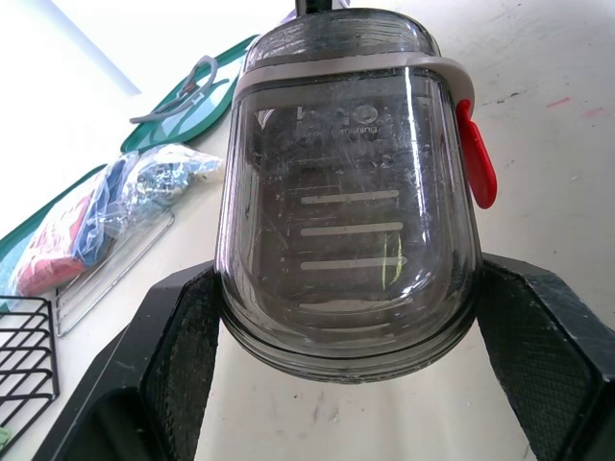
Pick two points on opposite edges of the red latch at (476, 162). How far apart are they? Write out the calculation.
True size ≈ 3.0 cm
Edges: (457, 104), (491, 206)
Size in pixels = √((491 - 457)² + (206 - 104)²) = 108 px
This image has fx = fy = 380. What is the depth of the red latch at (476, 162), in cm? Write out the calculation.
Depth = focal length × true size / size in pixels = 380 × 3.0 / 108 = 10.6 cm
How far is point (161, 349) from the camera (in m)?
0.063
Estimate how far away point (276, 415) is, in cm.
18.1
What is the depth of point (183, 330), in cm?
7.3
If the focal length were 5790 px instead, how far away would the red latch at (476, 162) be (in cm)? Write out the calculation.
Depth = focal length × true size / size in pixels = 5790 × 3.0 / 108 = 160.8 cm
